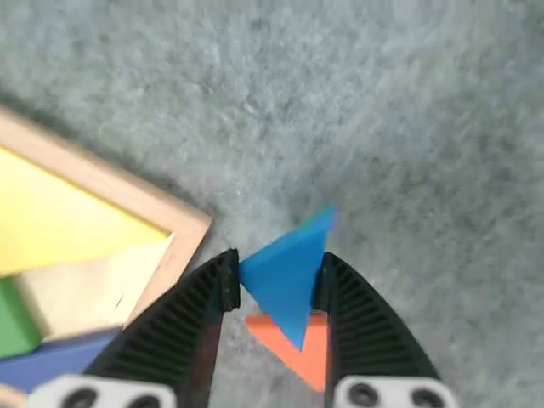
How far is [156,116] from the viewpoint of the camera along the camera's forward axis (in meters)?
0.141

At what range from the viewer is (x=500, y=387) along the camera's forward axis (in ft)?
0.605

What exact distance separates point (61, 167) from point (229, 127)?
6.0cm

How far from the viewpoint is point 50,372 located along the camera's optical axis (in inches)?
6.42

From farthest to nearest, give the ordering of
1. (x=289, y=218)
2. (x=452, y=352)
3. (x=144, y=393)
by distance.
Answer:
(x=452, y=352)
(x=289, y=218)
(x=144, y=393)

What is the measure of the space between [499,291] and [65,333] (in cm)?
18.8

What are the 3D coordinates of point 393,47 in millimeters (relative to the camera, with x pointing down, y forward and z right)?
(-56, 136, 40)

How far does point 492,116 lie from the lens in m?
0.145

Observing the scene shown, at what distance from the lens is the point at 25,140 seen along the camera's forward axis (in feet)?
0.430

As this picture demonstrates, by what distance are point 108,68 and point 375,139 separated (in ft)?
0.328

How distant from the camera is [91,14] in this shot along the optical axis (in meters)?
0.130

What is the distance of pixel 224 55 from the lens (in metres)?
0.135

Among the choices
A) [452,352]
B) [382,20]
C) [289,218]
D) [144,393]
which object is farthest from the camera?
[452,352]

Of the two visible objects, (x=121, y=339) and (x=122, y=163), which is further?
(x=122, y=163)

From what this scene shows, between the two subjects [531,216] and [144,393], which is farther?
[531,216]

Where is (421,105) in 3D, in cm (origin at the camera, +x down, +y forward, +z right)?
(-3.7, 14.3, 5.2)

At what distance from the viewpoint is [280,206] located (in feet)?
0.500

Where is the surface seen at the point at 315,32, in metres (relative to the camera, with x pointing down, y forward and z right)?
(-0.060, 0.134, 0.012)

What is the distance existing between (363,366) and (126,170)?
0.352 feet

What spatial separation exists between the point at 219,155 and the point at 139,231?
0.134ft

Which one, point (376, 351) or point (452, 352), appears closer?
point (376, 351)

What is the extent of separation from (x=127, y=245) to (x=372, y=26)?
0.389ft

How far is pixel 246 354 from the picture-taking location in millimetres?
173
